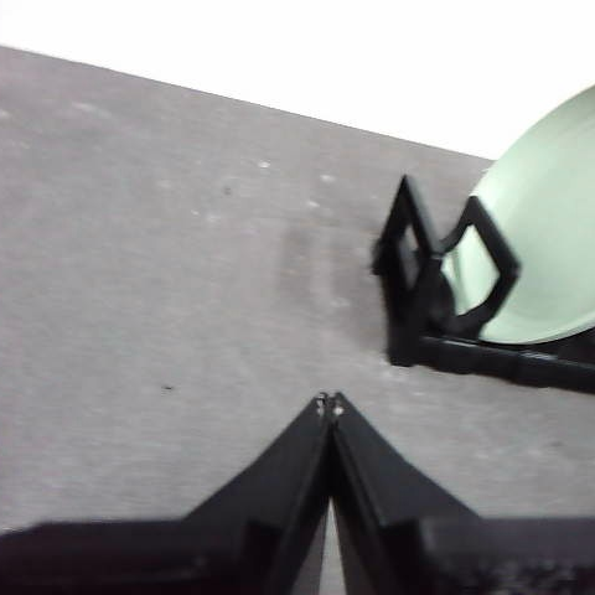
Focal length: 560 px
Operator: Determine if the end effector, advanced 530 millimeters along its pointing direction, would still be short of the green plate located at x=593, y=205.
Robot: No
Operator: how much sideways and how much vertical for the gripper to target the green plate located at x=593, y=205
In mm, please.
Robot: 168 millimeters right and 1 millimeter up
Operator: how far in front of the tool tip is the rack located at x=518, y=353, along the approach
In mm, please.
Robot: 202 millimeters
Operator: Lateral shift needed to align the end effector with the rack located at x=518, y=353 in mm?
Robot: 118 millimeters right
